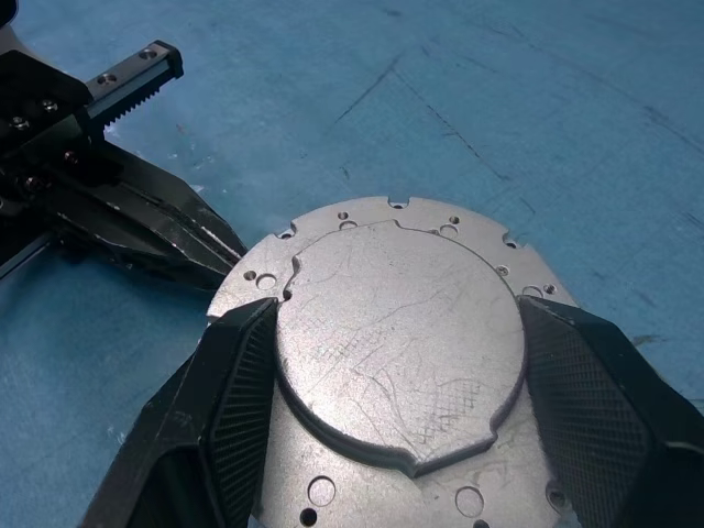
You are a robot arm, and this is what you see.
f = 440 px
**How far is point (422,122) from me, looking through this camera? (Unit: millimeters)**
210 mm

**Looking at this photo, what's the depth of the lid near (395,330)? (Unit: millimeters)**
95 mm

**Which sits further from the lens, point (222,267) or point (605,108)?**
point (605,108)

